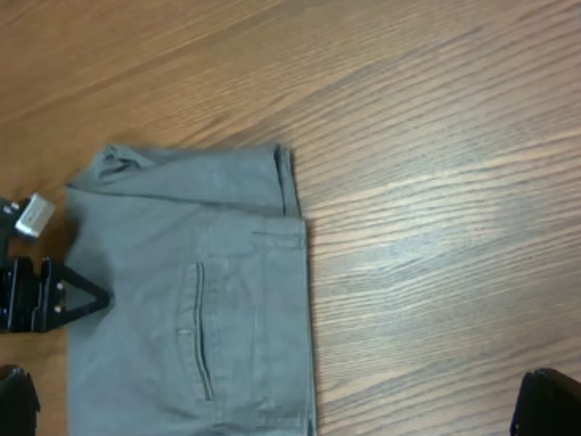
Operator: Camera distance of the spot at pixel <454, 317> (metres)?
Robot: approximately 0.45 metres
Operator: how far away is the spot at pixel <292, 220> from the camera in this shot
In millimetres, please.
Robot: approximately 495 millimetres
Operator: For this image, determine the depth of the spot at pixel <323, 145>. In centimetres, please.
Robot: approximately 50 centimetres
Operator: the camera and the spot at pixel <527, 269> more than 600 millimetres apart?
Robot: no
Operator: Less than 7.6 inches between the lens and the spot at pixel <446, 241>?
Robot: no
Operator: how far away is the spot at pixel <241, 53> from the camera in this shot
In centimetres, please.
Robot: approximately 54 centimetres
